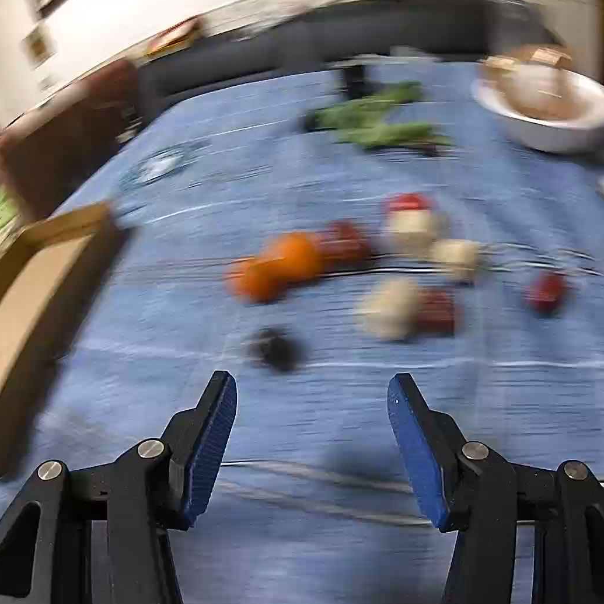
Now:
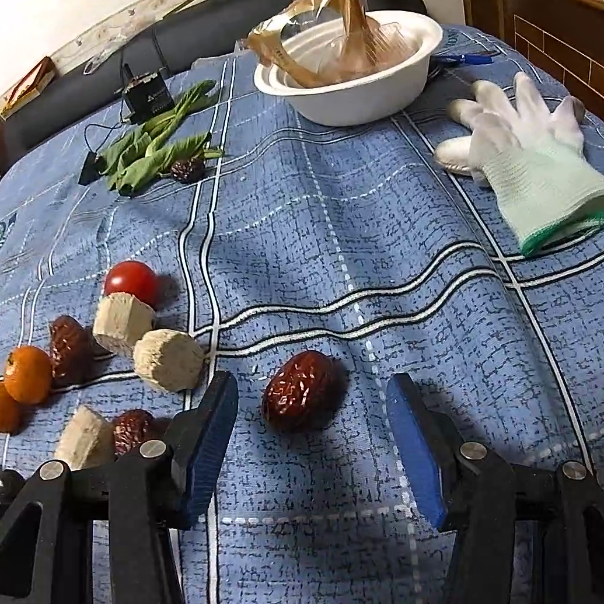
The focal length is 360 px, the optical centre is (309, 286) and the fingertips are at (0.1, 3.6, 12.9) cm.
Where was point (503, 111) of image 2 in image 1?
out of view
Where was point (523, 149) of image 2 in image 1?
out of view
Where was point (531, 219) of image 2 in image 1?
out of view
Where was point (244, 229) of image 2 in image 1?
[485, 198]
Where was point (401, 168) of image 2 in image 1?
[583, 190]
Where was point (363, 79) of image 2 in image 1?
[565, 123]
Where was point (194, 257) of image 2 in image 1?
[455, 205]
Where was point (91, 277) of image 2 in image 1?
[355, 200]
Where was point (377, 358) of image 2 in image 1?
[584, 289]
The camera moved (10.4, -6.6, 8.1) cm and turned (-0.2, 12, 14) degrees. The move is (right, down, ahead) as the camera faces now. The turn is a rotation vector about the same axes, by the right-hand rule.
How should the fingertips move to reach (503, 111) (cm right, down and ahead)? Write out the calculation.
Same point in image 1: out of view, so can't triangulate
Depth ≈ 19.2 cm
Right of the camera ≈ 12.9 cm
Down from the camera ≈ -11.7 cm
Offset = (right, down, depth) - fingertips = (12.9, -11.7, 19.2) - (0.1, 3.6, 12.9) = (12.8, -15.3, 6.3) cm
If I closed now, would that point be between the fingertips? no
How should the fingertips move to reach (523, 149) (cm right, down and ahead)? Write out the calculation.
Same point in image 1: out of view, so can't triangulate
Depth ≈ 15.6 cm
Right of the camera ≈ 11.4 cm
Down from the camera ≈ -7.3 cm
Offset = (right, down, depth) - fingertips = (11.4, -7.3, 15.6) - (0.1, 3.6, 12.9) = (11.3, -10.9, 2.7) cm
If I closed now, would that point be between the fingertips? no
